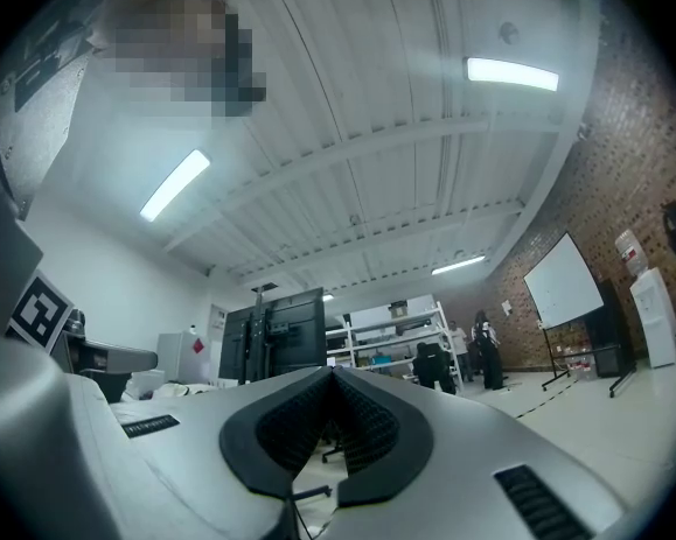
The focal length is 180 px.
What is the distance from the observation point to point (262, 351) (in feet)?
3.84

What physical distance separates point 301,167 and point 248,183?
718 millimetres

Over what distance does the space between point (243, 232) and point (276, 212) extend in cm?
64.7

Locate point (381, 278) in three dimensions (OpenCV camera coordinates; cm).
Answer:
(105.7, 19.6, 425.1)

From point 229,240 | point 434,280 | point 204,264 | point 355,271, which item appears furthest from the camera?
point 434,280

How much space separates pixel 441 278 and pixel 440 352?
263.4 centimetres

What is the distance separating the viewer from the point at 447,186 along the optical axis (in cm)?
212.9

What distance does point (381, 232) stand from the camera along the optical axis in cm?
285.3

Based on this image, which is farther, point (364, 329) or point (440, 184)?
point (364, 329)

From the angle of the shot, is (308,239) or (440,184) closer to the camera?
(440,184)

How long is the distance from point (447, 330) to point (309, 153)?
375.5 cm

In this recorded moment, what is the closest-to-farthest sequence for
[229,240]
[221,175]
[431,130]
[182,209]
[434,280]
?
[431,130]
[221,175]
[182,209]
[229,240]
[434,280]

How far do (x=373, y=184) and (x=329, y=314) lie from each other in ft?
11.16

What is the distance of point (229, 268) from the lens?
123.87 inches

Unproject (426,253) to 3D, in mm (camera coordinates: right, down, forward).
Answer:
(1904, -363, 3577)

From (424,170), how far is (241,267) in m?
3.41

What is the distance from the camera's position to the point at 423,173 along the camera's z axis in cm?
195.8

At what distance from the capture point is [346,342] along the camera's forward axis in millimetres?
4003

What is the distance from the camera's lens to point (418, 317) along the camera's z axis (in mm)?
3617

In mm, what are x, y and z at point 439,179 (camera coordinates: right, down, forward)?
(1340, -1216, 2032)

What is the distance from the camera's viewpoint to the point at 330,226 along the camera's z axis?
8.604 feet

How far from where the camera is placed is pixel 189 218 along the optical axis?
79.35 inches
